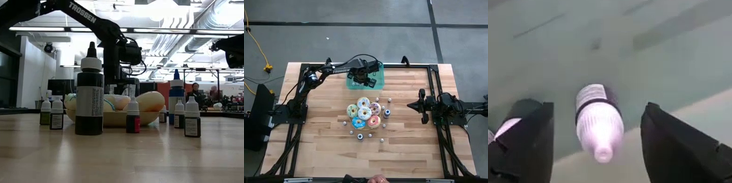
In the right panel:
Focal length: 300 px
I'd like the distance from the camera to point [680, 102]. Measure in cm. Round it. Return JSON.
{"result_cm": 15}
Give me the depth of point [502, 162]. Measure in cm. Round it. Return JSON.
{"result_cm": 6}
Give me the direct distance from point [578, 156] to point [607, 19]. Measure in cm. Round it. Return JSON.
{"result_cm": 7}
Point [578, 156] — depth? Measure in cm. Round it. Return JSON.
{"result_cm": 15}
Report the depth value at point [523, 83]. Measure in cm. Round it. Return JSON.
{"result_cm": 14}
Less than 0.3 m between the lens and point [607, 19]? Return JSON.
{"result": true}
